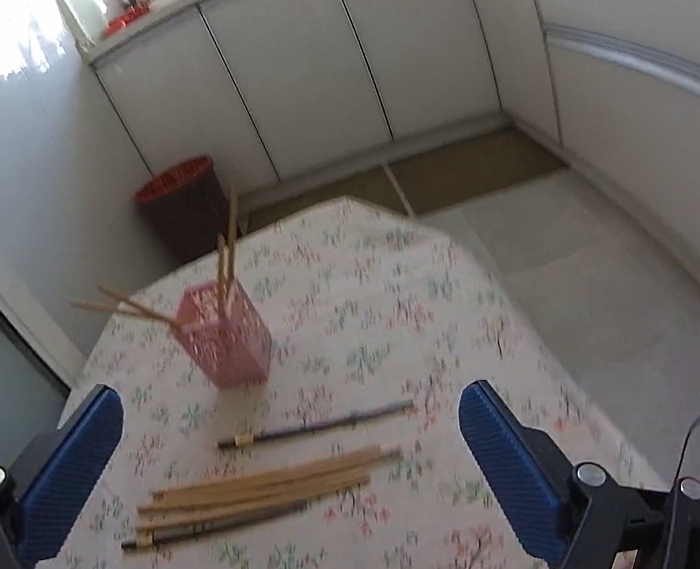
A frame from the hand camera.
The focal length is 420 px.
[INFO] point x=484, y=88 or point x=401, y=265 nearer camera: point x=401, y=265
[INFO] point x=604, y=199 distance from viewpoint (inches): 35
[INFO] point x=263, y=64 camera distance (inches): 44
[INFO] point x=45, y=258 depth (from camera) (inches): 28
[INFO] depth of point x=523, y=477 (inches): 3
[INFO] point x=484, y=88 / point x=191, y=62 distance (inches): 37
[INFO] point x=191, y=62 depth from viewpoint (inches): 42
